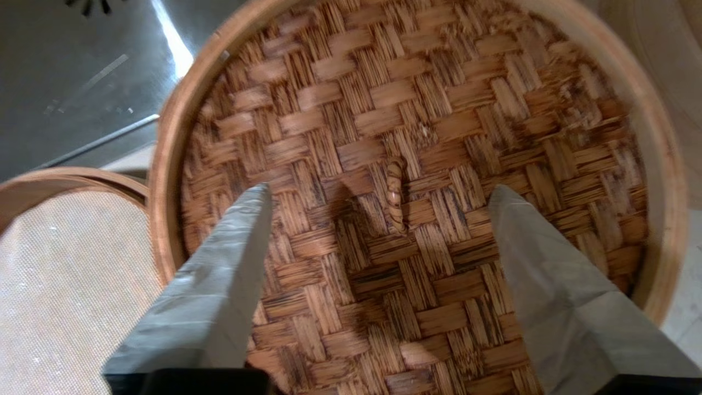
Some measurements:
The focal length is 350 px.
3D distance between the spot at (577, 51) and the small dark knot near (396, 195) = 4.7in
the small dark knot near (396, 195) distance from lens = 7.0in
the spot at (647, 187) to the bamboo steamer lid near (417, 164) dist = 4.5in
the bamboo steamer lid near (417, 164) depth = 7.1in
spatial distance the spot at (22, 28) to the spot at (4, 285) = 10.3in
